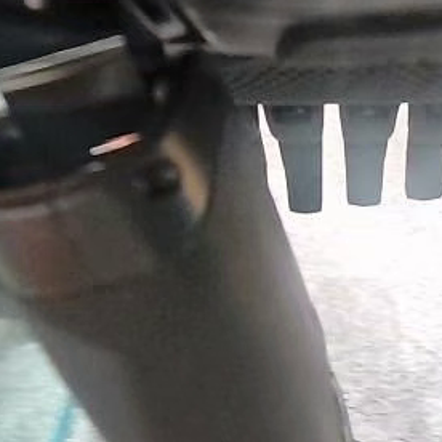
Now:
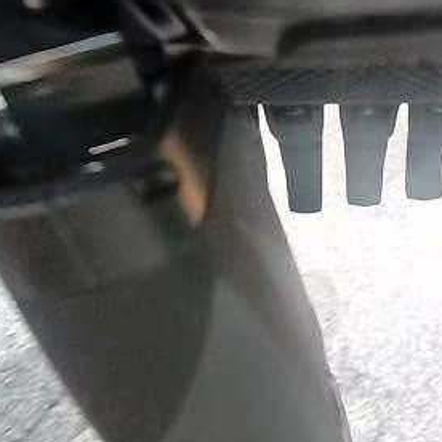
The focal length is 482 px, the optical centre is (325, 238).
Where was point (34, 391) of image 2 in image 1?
hidden
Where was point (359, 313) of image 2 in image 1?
[420, 314]
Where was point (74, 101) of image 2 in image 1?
on the gripper
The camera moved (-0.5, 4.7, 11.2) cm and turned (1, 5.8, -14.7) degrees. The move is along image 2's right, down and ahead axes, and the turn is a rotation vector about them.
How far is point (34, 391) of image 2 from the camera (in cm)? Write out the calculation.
Match in image 1: hidden, so can't triangulate
Depth ≈ 43.5 cm
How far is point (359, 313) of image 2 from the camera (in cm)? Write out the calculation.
Match in image 1: (420, 314)
Lens distortion: small
Without the rotation = (420, 314) rotated by (-1, -5.8, 14.7) degrees = (348, 337)
Shift in y = 337 − 313 = 24 px
Pixels from centre = 337 − 238 = 99 px
Depth = (focal length × move down − pixels from centre × move ahead) ÷ shift = (482 × 4.7 − 99 × 11.2) ÷ 24 = (2265.4 − 1108.8) ÷ 24 = 1156.6 ÷ 24 = 48.2 cm
